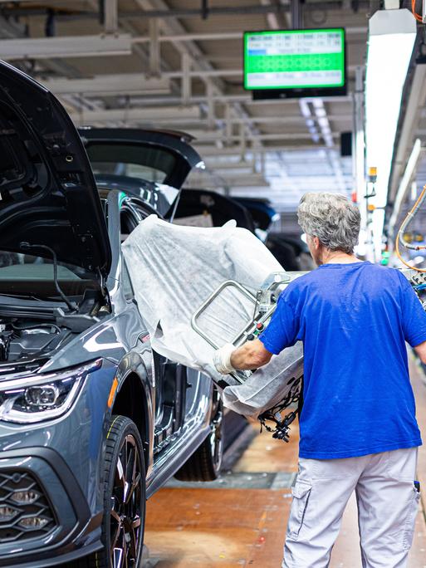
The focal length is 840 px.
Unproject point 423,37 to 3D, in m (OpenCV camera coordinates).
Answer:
(1.66, -1.94, 6.59)

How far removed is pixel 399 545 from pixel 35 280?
2.13m

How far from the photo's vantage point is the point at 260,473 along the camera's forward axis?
239 inches

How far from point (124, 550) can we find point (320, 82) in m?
6.72

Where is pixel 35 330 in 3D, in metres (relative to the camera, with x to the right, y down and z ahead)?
(-0.75, 0.19, 3.52)

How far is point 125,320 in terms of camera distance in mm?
3688

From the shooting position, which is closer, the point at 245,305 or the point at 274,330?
the point at 274,330

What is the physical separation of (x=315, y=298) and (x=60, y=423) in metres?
0.94

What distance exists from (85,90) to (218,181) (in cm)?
1155

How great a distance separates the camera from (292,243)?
1538cm

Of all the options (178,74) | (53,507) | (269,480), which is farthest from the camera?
(178,74)

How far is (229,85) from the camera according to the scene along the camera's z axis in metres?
16.0

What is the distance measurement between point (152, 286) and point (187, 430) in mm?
1263

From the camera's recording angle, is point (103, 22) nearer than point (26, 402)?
No

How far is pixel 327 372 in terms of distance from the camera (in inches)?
110

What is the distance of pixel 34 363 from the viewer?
2941 mm

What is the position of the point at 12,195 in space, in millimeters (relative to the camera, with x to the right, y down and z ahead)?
(-926, -409, 3877)

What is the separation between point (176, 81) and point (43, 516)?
13509 millimetres

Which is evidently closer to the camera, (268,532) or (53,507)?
(53,507)

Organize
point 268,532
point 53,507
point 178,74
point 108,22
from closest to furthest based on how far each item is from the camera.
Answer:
point 53,507 → point 268,532 → point 108,22 → point 178,74

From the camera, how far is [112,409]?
324 centimetres

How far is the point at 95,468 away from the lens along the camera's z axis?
2.90m

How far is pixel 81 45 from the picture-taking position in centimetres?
841
